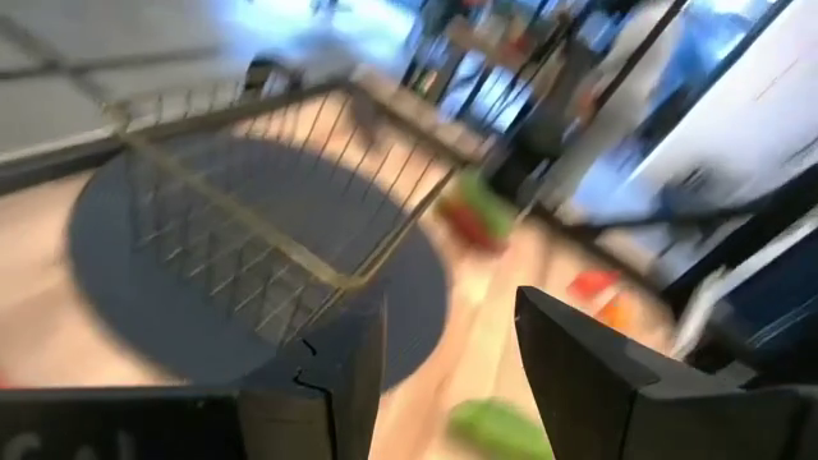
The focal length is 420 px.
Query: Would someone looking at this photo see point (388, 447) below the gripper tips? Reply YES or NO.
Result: YES
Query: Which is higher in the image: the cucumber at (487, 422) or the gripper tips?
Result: the gripper tips
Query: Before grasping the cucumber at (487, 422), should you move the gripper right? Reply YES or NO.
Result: YES
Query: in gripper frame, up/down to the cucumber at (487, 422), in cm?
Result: down by 21.2 cm
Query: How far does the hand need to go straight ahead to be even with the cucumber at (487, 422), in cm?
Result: 17.6 cm
